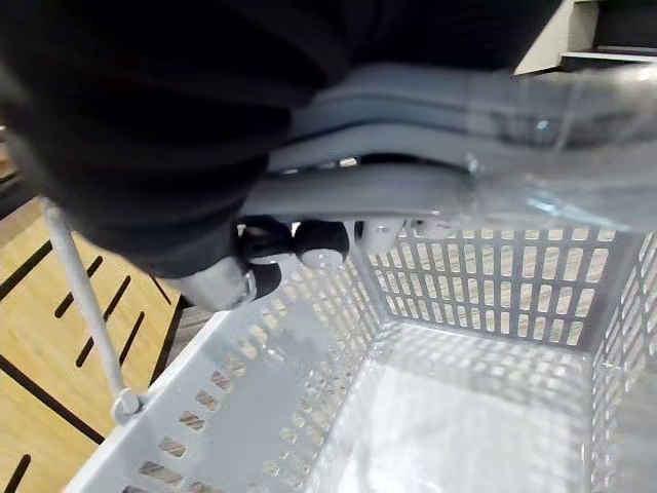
Q: does pixel column 549, row 416 sit closer to the lens than pixel column 545, row 220 does
Return a boolean.
A: false
Q: What's the distance to pixel column 635, row 340 from the camera position (centimeters)? Digits only.
A: 20.2
Q: What's the straight distance from pixel column 635, row 340 over to pixel column 235, row 447 (centimeters)? Digits only.
A: 27.5
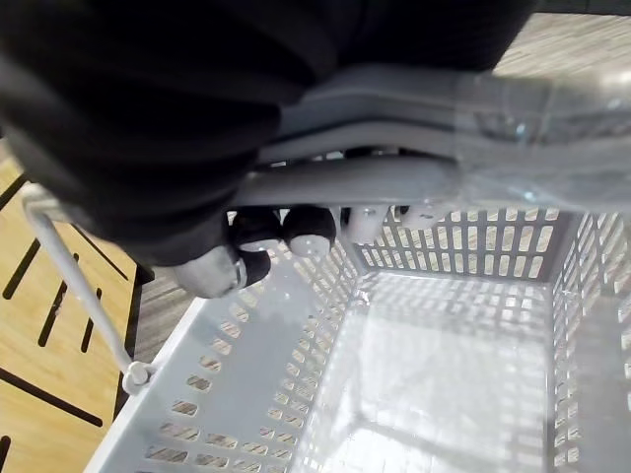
Q: does pixel column 469, row 195 sit closer to the lens than pixel column 505, row 250 does
Return a boolean.
A: true
Q: What's the distance to pixel column 556, row 431 from the camera position (centimeters)? Digits only.
A: 24.2
Q: What's the straight distance from pixel column 351, row 145 over to pixel column 505, row 250 (centimeters)? Digits only.
A: 28.2
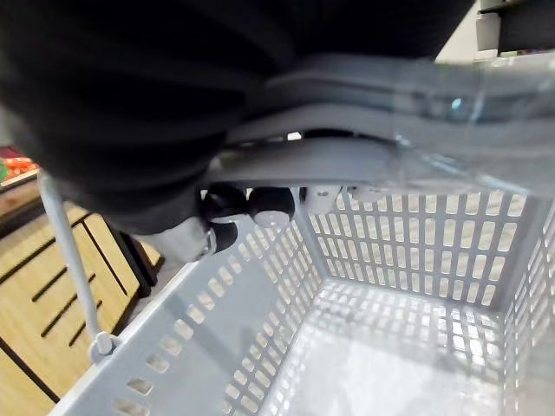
Q: does pixel column 24, row 126 sit closer to the lens than pixel column 140, row 372 does
Return a boolean.
A: true
Q: What's the distance to pixel column 363, row 389 from the camera position (centimeters)? Digits only.
A: 26.4
Q: What's the straight distance from pixel column 391, row 259 over to pixel column 24, row 126 (centimeters)? Digits only.
A: 32.5
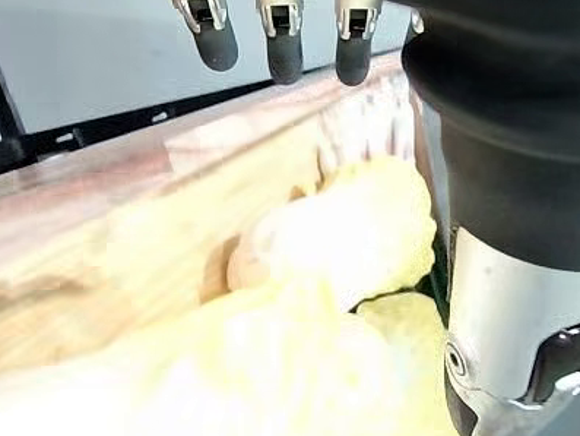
Q: does pixel column 523, row 103 sit closer to the lens than pixel column 548, row 356 does
Return a boolean.
A: true
Q: What's the distance to pixel column 31, row 296 from the camera position (centimeters)? Digits only.
A: 18.1
Q: What's the straight distance from pixel column 552, row 265 over to pixel column 535, row 356 (centimeters)? Digits only.
A: 3.0
